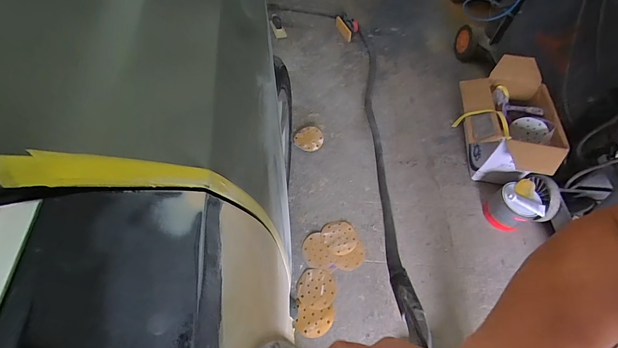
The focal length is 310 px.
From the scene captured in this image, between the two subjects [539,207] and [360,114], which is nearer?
[539,207]

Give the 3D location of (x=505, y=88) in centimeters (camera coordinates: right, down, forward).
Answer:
(93.8, -40.8, 146.6)

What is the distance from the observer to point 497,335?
23.8 centimetres

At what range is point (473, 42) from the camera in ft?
6.265

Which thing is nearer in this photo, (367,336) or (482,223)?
(367,336)

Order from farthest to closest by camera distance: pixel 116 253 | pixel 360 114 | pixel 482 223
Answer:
pixel 360 114
pixel 482 223
pixel 116 253

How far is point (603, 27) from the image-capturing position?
3.604 ft

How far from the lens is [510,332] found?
237mm

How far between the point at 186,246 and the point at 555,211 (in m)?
1.522

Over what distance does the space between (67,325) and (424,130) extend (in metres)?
1.755

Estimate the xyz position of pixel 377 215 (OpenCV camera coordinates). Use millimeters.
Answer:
(302, 184, 1356)

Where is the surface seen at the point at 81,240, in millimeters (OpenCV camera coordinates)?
(-104, 30, 140)

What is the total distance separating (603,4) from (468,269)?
3.622 ft

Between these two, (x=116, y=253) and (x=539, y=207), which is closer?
(x=116, y=253)

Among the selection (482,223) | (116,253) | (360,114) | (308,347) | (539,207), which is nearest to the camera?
(116,253)

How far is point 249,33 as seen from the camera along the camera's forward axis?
43.2 centimetres

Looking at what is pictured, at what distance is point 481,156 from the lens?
1.449 m

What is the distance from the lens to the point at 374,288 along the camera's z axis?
1.194 metres

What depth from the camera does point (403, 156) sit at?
1.563m

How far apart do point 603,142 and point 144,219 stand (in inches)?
63.89

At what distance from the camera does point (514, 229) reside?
4.281ft

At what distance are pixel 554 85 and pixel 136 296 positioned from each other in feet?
6.184

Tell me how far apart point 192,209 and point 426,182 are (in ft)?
4.696
